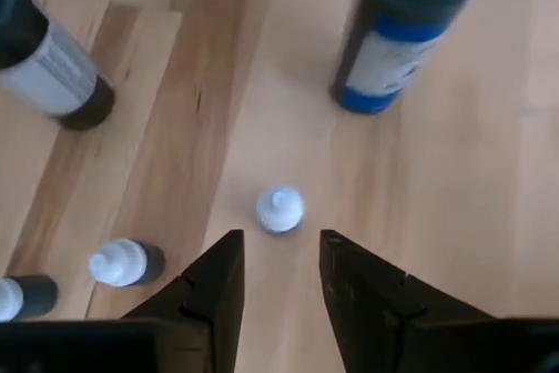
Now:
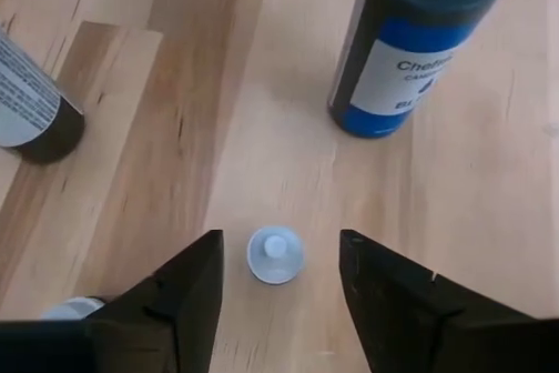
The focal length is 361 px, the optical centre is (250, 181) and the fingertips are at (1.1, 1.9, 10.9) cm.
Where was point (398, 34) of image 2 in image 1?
[387, 29]
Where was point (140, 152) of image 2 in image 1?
[163, 123]
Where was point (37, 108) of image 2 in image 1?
[80, 83]
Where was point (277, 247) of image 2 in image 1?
[282, 201]
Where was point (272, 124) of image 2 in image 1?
[279, 98]
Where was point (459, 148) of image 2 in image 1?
[442, 124]
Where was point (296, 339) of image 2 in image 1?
[293, 286]
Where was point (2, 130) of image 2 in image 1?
[51, 101]
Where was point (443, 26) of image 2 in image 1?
[422, 23]
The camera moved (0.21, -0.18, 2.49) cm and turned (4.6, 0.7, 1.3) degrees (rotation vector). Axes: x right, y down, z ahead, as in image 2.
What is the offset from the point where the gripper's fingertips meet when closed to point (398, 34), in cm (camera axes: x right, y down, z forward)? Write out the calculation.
Match in image 1: (387, 29)
Lens distortion: small
Without the rotation = (387, 29) rotated by (-4.6, -0.7, -1.3) degrees = (375, 60)
Parallax in y = 60 - 34 = 26 px
Pixels from centre = 60 - 181 = -121 px
Depth = (focal length * move down - pixels from centre * move ahead) / parallax = (361 * (-0.18) - (-121) * 2.49) / 26 = (-64.98 - (-301.29)) / 26 = 236.31 / 26 = 9.1 cm
Right of the camera = (x - centre x) * depth / focal length = (398 - 250) * 9.1 / 361 = 3.7 cm
Down from the camera = (y - centre y) * depth / focal length = (34 - 181) * 9.1 / 361 = -3.7 cm
Offset = (right, down, depth) - fingertips = (3.7, -3.7, 9.1) - (1.1, 1.9, 10.9) = (2.6, -5.6, -1.8) cm
If I closed now, would that point be between the fingertips? no
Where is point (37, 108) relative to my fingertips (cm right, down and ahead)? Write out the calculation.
Match in image 1: (80, 83)
Lens distortion: small
Without the rotation = (80, 83) rotated by (-4.6, -0.7, -1.3) degrees = (76, 117)
Parallax in x = 76 - 37 = 39 px
Pixels from centre = 76 - 250 = -174 px
Depth = (focal length * move right - pixels from centre * move ahead) / parallax = (361 * 0.21 - (-174) * 2.49) / 39 = (75.81 - (-433.26)) / 39 = 509.07 / 39 = 13.1 cm
Right of the camera ≈ -7.9 cm
Down from the camera ≈ -2.7 cm
Offset = (right, down, depth) - fingertips = (-7.9, -2.7, 13.1) - (1.1, 1.9, 10.9) = (-9.0, -4.6, 2.2) cm
If I closed now, would that point be between the fingertips? no
